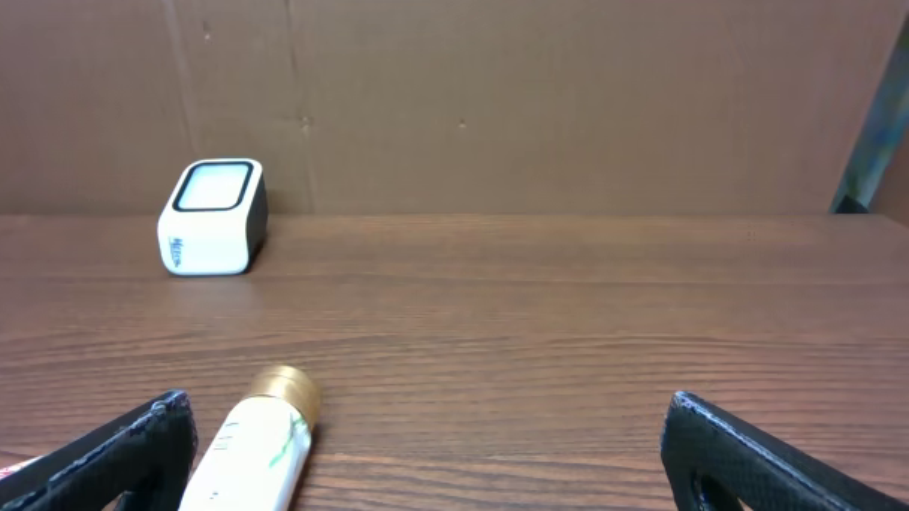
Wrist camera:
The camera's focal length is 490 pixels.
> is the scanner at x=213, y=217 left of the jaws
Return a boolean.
True
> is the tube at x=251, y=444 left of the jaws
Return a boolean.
True
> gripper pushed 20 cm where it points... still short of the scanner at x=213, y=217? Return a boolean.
True
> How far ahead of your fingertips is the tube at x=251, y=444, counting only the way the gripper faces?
115 mm
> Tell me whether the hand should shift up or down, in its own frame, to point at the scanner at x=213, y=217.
Down
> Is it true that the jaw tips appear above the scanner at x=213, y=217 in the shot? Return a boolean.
False
